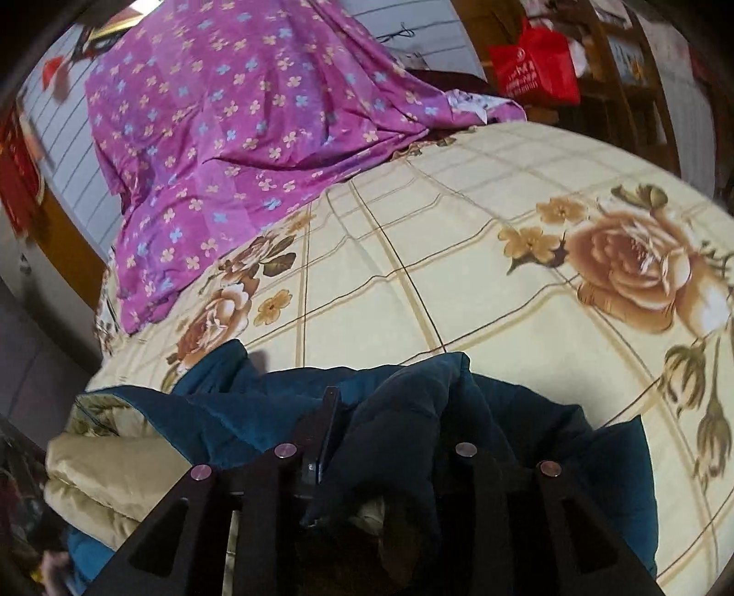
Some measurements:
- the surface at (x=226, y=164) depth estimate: 642 millimeters
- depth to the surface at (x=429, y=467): 73 millimeters
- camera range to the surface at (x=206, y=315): 403 millimeters
